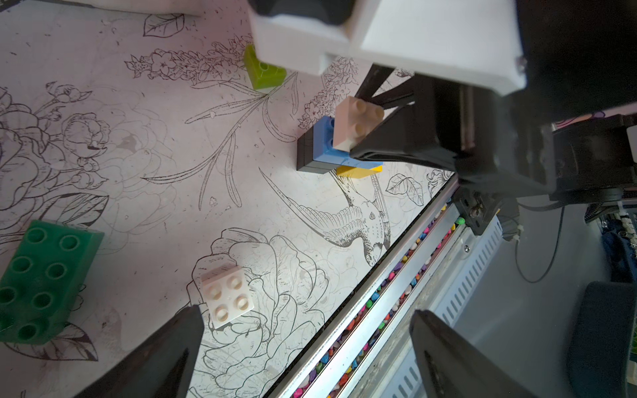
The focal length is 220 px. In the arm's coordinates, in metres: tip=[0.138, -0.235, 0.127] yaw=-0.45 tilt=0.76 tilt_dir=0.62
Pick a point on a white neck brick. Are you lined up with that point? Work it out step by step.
White neck brick: at (359, 120)
Where the gripper would land if lowered straight down: (253, 279)
Gap right in the picture ≈ 0.050 m
Gap up in the picture ≈ 0.110 m
Picture right, in the arm's axes = (cos(yaw), sin(yaw)) = (cos(-0.45), sin(-0.45)) = (0.900, -0.435)
Picture up, in the arm's axes = (-sin(yaw), cos(yaw)) = (0.435, 0.900)
Move = gap right × picture right + gap up × picture up = 0.050 × (0.900, -0.435) + 0.110 × (0.435, 0.900) = (0.093, 0.077) m
Goal = tip + move = (0.138, -0.235) + (0.093, 0.077) = (0.231, -0.158) m
Length of the move = √(0.093² + 0.077²) = 0.121 m
Lined up (within 0.02 m)? 0.121 ≥ 0.02, so no
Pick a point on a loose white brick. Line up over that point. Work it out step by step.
Loose white brick: at (228, 297)
Where the gripper would land if lowered straight down: (253, 279)
Gap right in the picture ≈ -0.024 m
Gap up in the picture ≈ -0.008 m
Picture right, in the arm's axes = (cos(yaw), sin(yaw)) = (cos(-0.45), sin(-0.45)) = (0.900, -0.435)
Picture up, in the arm's axes = (-sin(yaw), cos(yaw)) = (0.435, 0.900)
Move = gap right × picture right + gap up × picture up = -0.024 × (0.900, -0.435) + (-0.008) × (0.435, 0.900) = (-0.025, 0.003) m
Goal = tip + move = (0.138, -0.235) + (-0.025, 0.003) = (0.113, -0.232) m
Length of the move = √((-0.025)² + 0.003²) = 0.025 m
Lined up before moving (within 0.02 m)? 0.025 ≥ 0.02, so no
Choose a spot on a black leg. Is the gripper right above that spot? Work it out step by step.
Black leg: at (306, 155)
Where the gripper would land if lowered straight down: (253, 279)
Gap right in the picture ≈ 0.039 m
Gap up in the picture ≈ 0.106 m
Picture right, in the arm's axes = (cos(yaw), sin(yaw)) = (cos(-0.45), sin(-0.45)) = (0.900, -0.435)
Picture up, in the arm's axes = (-sin(yaw), cos(yaw)) = (0.435, 0.900)
Move = gap right × picture right + gap up × picture up = 0.039 × (0.900, -0.435) + 0.106 × (0.435, 0.900) = (0.081, 0.078) m
Goal = tip + move = (0.138, -0.235) + (0.081, 0.078) = (0.219, -0.157) m
Length of the move = √(0.081² + 0.078²) = 0.112 m
Lined up (within 0.02 m)? 0.112 ≥ 0.02, so no
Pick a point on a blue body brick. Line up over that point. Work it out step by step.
Blue body brick: at (324, 141)
Where the gripper would land if lowered straight down: (253, 279)
Gap right in the picture ≈ 0.040 m
Gap up in the picture ≈ 0.106 m
Picture right, in the arm's axes = (cos(yaw), sin(yaw)) = (cos(-0.45), sin(-0.45)) = (0.900, -0.435)
Picture up, in the arm's axes = (-sin(yaw), cos(yaw)) = (0.435, 0.900)
Move = gap right × picture right + gap up × picture up = 0.040 × (0.900, -0.435) + 0.106 × (0.435, 0.900) = (0.082, 0.078) m
Goal = tip + move = (0.138, -0.235) + (0.082, 0.078) = (0.220, -0.157) m
Length of the move = √(0.082² + 0.078²) = 0.113 m
Lined up before moving (within 0.02 m)? 0.113 ≥ 0.02, so no
